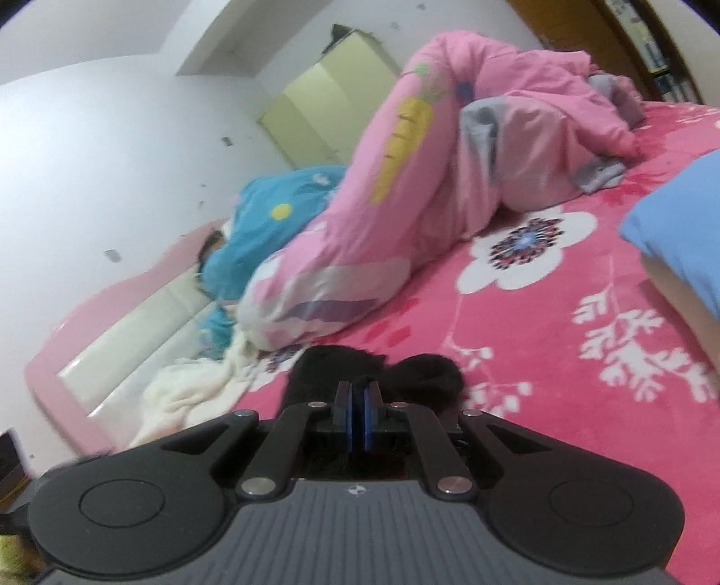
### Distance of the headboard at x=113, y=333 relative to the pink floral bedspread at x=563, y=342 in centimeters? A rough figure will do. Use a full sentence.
The distance of the pink floral bedspread at x=563, y=342 from the headboard at x=113, y=333 is about 140 centimeters.

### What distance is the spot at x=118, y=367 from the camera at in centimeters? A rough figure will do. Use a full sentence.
The spot at x=118, y=367 appears at a camera distance of 104 centimeters.

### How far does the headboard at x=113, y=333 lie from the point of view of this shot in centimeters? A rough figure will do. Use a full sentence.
Looking through the camera, the headboard at x=113, y=333 is about 107 centimeters away.

